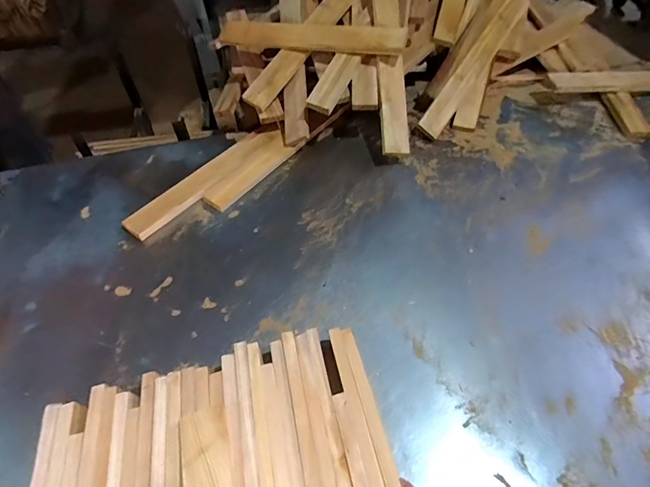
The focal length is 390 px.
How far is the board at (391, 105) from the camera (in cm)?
91.1
